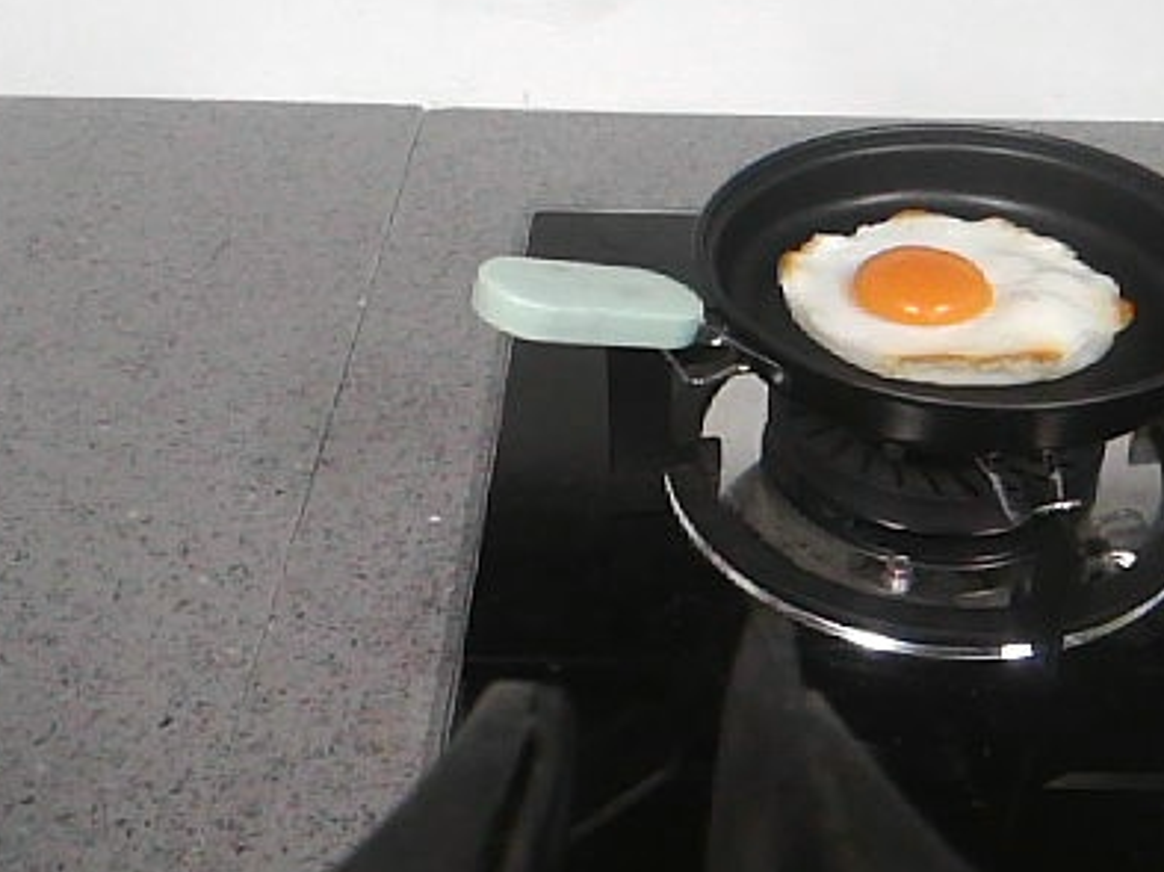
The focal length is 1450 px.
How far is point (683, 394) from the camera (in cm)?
45.4
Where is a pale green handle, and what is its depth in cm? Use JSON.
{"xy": [542, 300], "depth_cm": 36.1}
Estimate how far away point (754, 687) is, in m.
0.12
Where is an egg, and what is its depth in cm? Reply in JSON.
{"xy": [923, 297], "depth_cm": 43.5}
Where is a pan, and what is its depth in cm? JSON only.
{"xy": [1132, 223], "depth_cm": 46.5}
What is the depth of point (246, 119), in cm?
67.8
